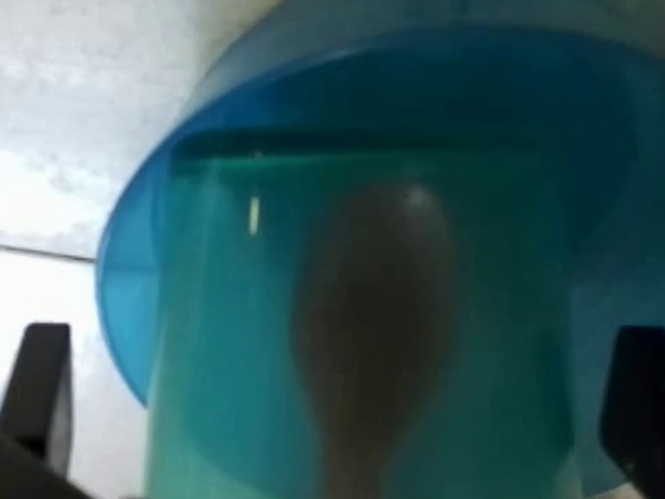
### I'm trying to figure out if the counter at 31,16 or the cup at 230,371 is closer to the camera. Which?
The cup, it seems.

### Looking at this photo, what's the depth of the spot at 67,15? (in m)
Roughly 0.190 m.

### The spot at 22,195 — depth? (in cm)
About 22.1 cm from the camera.

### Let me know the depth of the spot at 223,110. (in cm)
15.7 cm.

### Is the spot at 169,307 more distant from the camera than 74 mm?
yes

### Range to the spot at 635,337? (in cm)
About 16.2 cm.

